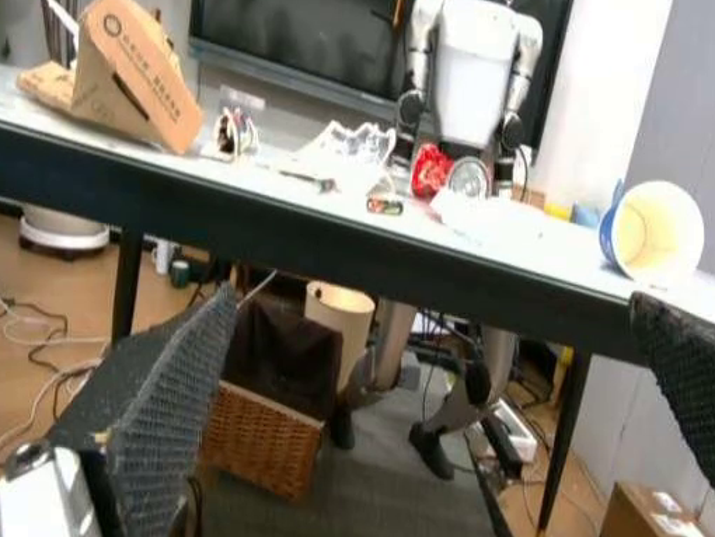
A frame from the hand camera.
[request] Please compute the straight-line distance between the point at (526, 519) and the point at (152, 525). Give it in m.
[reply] Approx. 1.658 metres
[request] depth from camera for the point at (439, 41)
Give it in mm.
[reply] Approx. 1195 millimetres
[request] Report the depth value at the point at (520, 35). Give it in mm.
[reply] Approx. 1190 millimetres
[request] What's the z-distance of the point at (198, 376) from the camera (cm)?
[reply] Approx. 10.6 centimetres
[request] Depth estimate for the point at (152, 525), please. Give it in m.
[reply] Approx. 0.084 metres
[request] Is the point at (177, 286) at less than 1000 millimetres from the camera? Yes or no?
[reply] No
